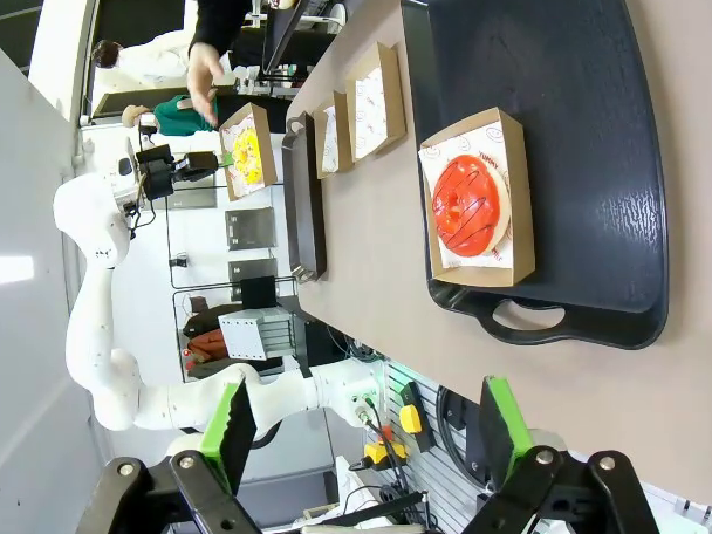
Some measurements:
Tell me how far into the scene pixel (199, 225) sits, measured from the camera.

Approximately 4.141 meters

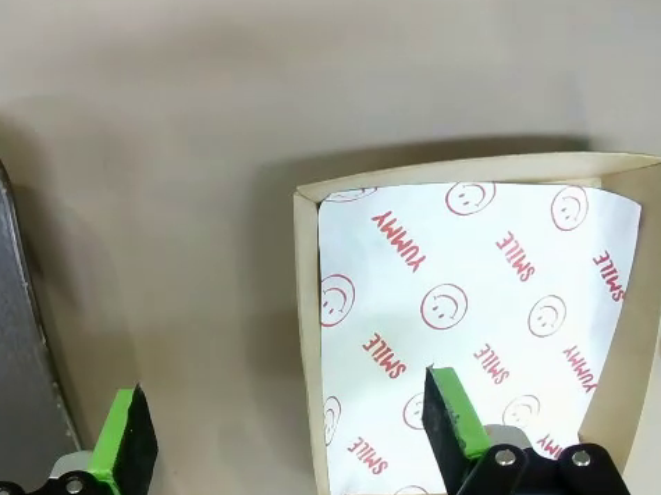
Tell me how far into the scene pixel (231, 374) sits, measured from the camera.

Approximately 0.176 meters

